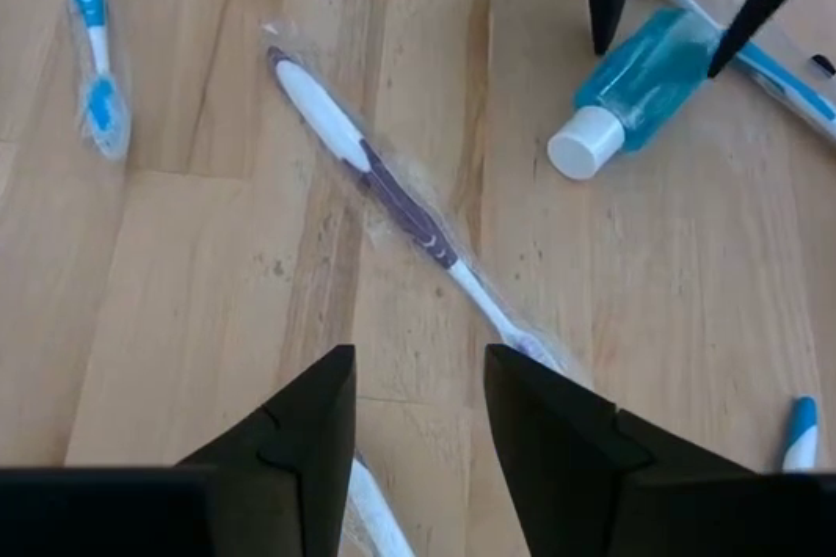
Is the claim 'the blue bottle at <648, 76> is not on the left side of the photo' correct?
yes

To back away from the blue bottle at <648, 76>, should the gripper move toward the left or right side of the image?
left

